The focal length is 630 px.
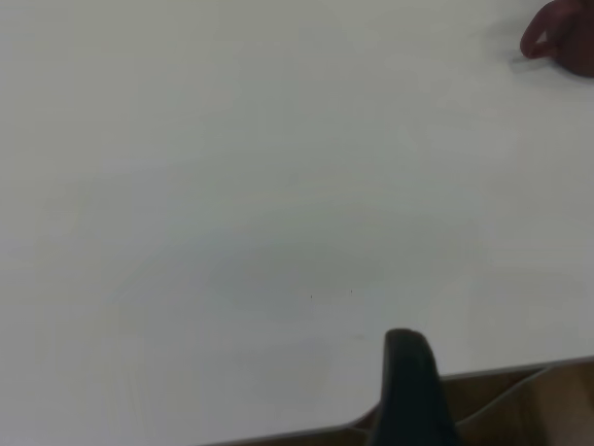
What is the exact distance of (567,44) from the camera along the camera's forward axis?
560mm

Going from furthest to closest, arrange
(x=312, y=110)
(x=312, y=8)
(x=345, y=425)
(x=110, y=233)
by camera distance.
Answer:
(x=312, y=8)
(x=312, y=110)
(x=110, y=233)
(x=345, y=425)

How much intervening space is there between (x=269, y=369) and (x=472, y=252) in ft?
0.608

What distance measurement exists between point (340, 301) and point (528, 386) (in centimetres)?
89.6

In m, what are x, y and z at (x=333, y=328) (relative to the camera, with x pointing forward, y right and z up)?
(0.479, 0.027, -0.080)

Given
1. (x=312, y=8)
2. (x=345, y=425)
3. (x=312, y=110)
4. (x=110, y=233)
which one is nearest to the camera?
(x=345, y=425)

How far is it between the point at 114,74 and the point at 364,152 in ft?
0.794

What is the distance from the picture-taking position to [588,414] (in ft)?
3.977

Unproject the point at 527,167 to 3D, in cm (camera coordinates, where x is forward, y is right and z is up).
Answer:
(53.8, 19.6, 4.7)

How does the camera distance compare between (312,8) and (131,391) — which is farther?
(312,8)

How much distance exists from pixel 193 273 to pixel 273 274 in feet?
0.209

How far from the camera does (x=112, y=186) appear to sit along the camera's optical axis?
53.7 cm

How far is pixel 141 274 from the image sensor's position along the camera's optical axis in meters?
0.501

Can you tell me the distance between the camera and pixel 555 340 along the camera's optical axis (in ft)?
1.549

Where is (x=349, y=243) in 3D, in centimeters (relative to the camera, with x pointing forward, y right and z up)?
(51.0, 4.3, -1.7)

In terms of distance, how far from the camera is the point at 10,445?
44.7cm

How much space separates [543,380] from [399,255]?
0.885 m

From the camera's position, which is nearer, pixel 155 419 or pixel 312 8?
pixel 155 419

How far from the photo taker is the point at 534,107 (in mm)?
565

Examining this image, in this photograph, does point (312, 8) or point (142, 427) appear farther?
point (312, 8)

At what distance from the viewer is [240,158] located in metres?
0.547

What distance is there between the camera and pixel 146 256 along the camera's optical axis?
0.508 meters

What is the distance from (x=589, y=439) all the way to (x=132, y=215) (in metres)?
1.048
